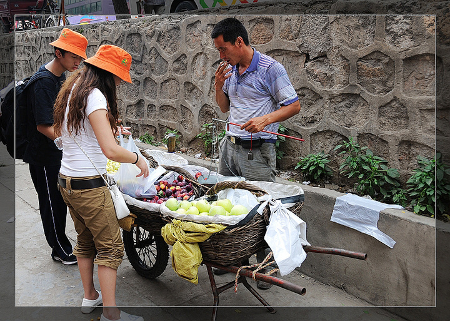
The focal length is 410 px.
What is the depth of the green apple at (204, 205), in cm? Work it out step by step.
Endpoints: (195, 205), (210, 205)
Real span ≈ 9.7 cm
Span in pixels = 210 − 195 = 15 px
Depth = focal length × real span ÷ span in pixels = 410 × 9.7 ÷ 15 = 265.1 cm
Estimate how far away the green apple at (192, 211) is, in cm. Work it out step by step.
Endpoints: (186, 211), (199, 212)
Real span ≈ 8.2 cm
Span in pixels = √((199 − 186)² + (212 − 211)²) = 13 px
Depth = focal length × real span ÷ span in pixels = 410 × 8.2 ÷ 13 = 258.6 cm
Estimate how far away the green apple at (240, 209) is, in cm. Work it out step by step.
Endpoints: (230, 211), (248, 211)
Real span ≈ 11.3 cm
Span in pixels = 248 − 230 = 18 px
Depth = focal length × real span ÷ span in pixels = 410 × 11.3 ÷ 18 = 257.4 cm
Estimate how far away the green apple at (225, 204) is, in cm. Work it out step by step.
Endpoints: (217, 200), (231, 209)
Real span ≈ 10.7 cm
Span in pixels = √((231 − 217)² + (209 − 200)²) = 17 px
Depth = focal length × real span ÷ span in pixels = 410 × 10.7 ÷ 17 = 258.1 cm
